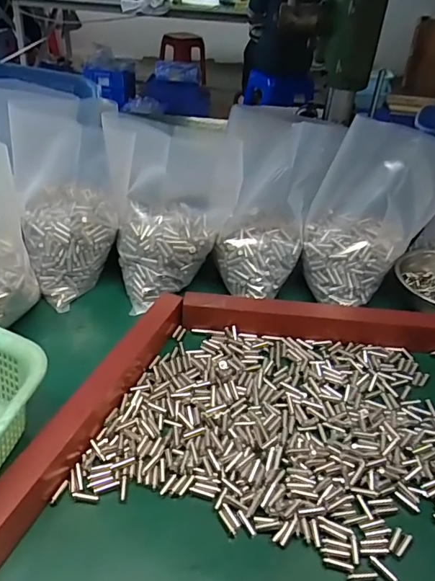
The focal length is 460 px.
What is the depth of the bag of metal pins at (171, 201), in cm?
56.4
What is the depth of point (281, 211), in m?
0.50
